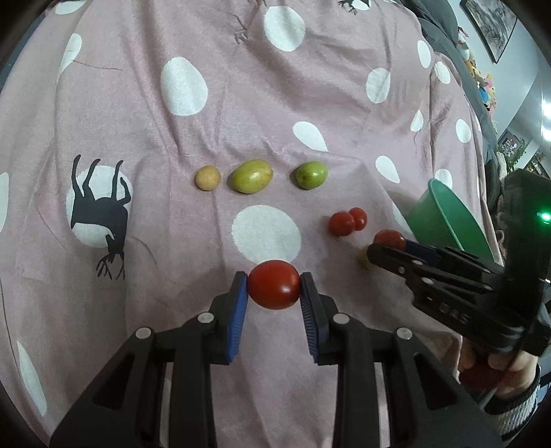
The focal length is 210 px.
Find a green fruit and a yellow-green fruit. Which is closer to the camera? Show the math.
Green fruit: pixel (310, 173), depth ≈ 24.3 cm
Yellow-green fruit: pixel (251, 177), depth ≈ 20.9 cm
Compare the depths: 20.9 < 24.3
Answer: yellow-green fruit
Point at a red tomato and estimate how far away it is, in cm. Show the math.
Position in the image: (272, 282)
Edges: (247, 283), (299, 285)
Span in the image = √((299 - 247)² + (285 - 283)²) = 52 px
Physical span ≈ 2.9 cm
Depth = focal length × physical span / span in the image = 210 × 2.9 / 52 = 11.7 cm
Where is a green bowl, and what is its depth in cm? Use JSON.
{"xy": [440, 221], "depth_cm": 18.7}
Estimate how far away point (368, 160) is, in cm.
37.2
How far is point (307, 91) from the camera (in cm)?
25.9
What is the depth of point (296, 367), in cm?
12.8
